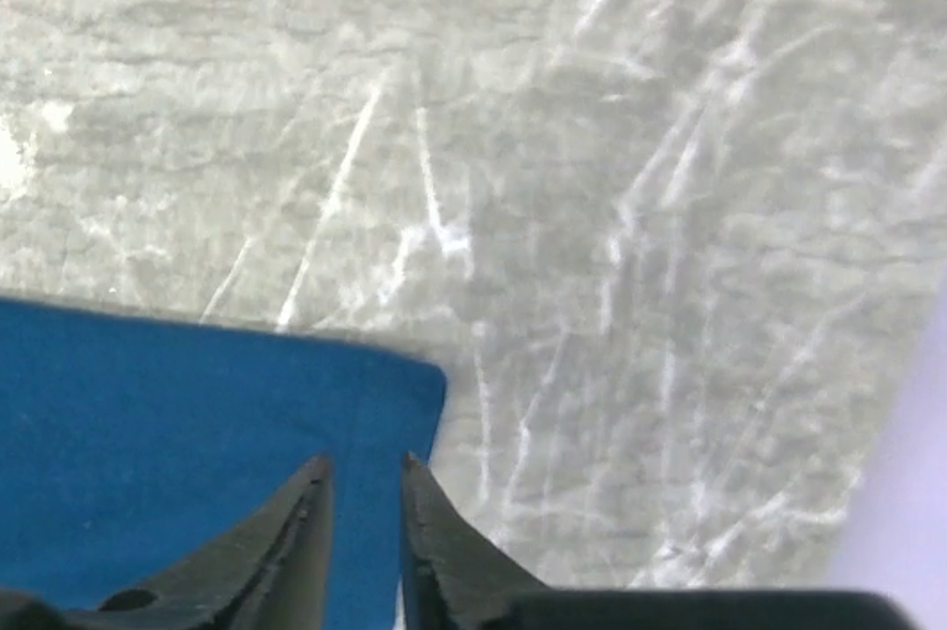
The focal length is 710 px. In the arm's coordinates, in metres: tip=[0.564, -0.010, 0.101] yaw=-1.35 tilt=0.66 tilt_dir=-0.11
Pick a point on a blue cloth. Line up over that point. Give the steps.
Blue cloth: at (49, 451)
Going straight down, the gripper lands at: (311, 378)
Gap right in the image ≈ -0.082 m
Gap up in the image ≈ -0.018 m
Image right, in the arm's axes = (cos(yaw), sin(yaw)) = (cos(-1.35), sin(-1.35)) = (0.219, -0.976)
Image up, in the arm's axes = (-sin(yaw), cos(yaw)) = (0.976, 0.219)
Move = gap right × image right + gap up × image up = -0.082 × (0.219, -0.976) + (-0.018) × (0.976, 0.219) = (-0.036, 0.076) m
Goal = tip + move = (0.564, -0.010) + (-0.036, 0.076) = (0.528, 0.066) m
Distance to move = √((-0.036)² + 0.076²) = 0.084 m
Lined up already (within 0.02 m)? 0.084 ≥ 0.02, so no
